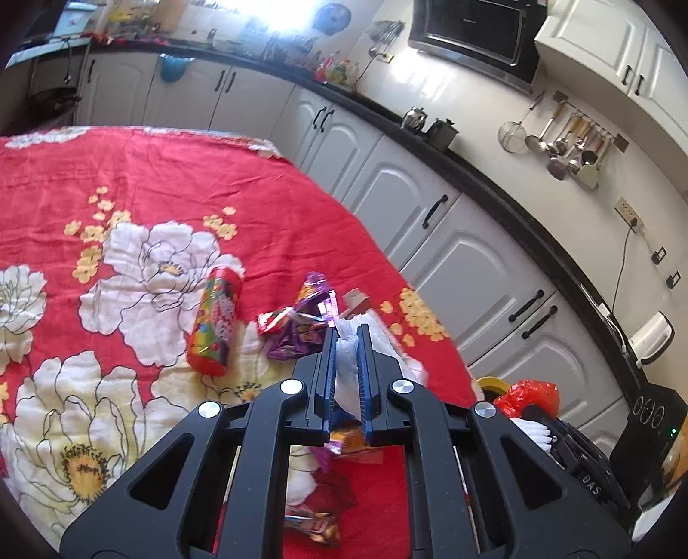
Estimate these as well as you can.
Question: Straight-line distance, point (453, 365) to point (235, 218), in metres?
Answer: 0.341 m

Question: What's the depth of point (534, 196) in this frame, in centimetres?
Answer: 95.9 cm

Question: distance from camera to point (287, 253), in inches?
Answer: 12.5 in

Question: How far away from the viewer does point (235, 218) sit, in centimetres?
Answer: 31.6 cm

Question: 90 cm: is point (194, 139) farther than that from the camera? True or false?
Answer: false

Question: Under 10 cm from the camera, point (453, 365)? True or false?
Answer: false

